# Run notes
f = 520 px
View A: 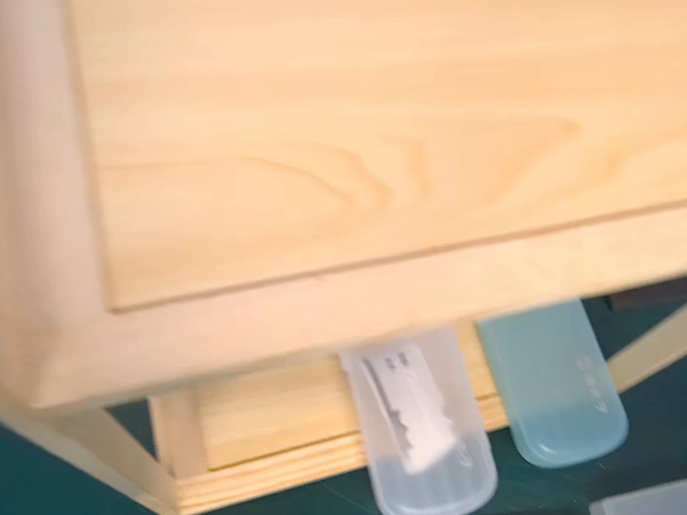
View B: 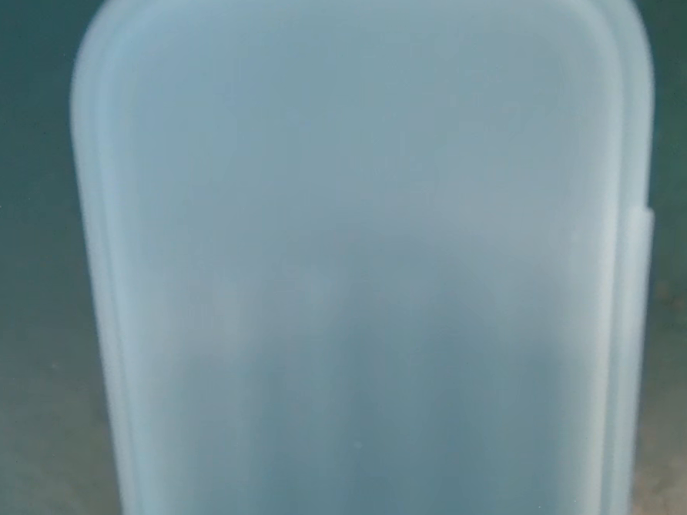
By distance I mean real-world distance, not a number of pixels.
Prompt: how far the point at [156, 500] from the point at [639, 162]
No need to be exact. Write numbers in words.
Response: nine centimetres

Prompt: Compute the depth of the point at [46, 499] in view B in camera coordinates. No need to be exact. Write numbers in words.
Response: ten centimetres

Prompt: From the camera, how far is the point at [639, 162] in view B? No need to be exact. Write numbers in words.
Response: eight centimetres

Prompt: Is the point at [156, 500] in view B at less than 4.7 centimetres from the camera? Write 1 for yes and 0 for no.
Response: 0

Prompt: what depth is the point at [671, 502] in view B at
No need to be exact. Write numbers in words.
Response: eight centimetres

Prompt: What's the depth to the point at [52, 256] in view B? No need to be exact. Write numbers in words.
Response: nine centimetres

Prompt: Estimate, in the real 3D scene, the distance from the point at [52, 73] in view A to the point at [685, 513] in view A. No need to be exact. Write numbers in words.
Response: thirty-nine centimetres

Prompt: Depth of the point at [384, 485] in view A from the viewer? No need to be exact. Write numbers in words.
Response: twenty-eight centimetres

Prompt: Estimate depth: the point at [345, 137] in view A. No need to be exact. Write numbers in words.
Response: sixteen centimetres

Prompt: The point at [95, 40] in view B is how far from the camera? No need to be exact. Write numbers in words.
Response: nine centimetres

